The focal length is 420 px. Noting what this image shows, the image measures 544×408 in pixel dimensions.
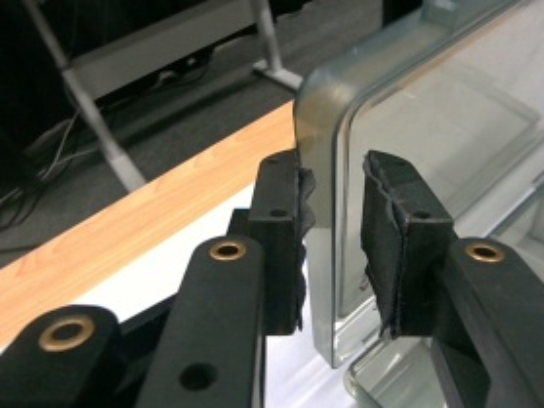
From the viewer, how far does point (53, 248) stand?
351 mm

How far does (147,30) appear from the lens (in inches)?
58.58

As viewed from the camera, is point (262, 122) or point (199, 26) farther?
point (199, 26)

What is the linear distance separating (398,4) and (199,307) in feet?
4.428

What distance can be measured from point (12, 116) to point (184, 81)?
0.707 metres

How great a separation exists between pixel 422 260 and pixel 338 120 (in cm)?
3.8

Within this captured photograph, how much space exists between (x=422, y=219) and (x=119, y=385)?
59 millimetres

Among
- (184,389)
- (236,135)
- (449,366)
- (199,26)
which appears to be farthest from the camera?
(199,26)

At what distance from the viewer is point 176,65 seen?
2027mm

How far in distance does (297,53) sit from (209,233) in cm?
184.9

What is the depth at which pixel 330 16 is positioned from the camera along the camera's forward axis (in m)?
2.250

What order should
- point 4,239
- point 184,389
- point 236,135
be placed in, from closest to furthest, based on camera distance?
point 184,389
point 236,135
point 4,239

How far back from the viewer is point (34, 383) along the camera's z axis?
0.180 feet

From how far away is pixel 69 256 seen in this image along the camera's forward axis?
341mm

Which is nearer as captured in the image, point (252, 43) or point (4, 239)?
point (4, 239)

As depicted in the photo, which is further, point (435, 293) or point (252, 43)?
point (252, 43)

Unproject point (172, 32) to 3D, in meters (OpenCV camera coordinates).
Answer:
(-0.351, -0.612, 1.538)

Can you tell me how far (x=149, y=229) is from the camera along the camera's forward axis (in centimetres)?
34.4

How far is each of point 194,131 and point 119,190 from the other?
36.5 centimetres

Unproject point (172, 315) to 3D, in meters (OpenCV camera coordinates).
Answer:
(-0.014, 0.016, 0.062)

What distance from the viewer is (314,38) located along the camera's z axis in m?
2.076

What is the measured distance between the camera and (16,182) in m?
1.415

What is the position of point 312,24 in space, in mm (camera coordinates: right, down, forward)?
(219, -945, 2219)
